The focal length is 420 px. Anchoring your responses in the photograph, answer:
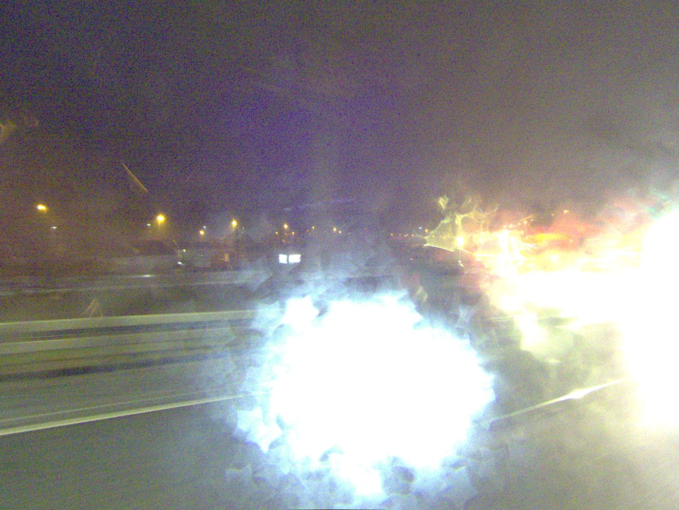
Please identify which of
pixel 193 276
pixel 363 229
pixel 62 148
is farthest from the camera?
pixel 363 229

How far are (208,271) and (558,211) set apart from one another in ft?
60.1

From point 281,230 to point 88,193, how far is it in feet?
23.5

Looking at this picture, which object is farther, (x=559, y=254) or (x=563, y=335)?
(x=559, y=254)

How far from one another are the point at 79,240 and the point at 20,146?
130 inches

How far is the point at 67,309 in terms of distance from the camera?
7754 mm

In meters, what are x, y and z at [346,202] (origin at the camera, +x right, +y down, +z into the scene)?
(0.29, -2.25, 18.52)

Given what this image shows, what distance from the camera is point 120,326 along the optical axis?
4582 millimetres

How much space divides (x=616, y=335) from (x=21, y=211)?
12.4 meters

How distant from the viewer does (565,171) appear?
13.9 meters

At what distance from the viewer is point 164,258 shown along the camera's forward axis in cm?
936

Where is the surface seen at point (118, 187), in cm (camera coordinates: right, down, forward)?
(-607, -177, 1147)

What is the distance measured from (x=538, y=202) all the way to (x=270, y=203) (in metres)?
14.9

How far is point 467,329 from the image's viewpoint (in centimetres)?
357

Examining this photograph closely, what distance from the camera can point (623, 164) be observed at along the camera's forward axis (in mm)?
13398

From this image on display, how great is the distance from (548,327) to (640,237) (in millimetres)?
12530

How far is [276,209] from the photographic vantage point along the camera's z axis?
16.6 m

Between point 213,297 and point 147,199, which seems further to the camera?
point 147,199

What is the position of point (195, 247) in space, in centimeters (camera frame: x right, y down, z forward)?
(-344, -16, 999)

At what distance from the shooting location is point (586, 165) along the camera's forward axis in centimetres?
1546

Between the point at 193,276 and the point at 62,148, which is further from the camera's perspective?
the point at 62,148

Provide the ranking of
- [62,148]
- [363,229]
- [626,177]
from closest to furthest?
[62,148], [626,177], [363,229]

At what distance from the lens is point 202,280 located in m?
9.41
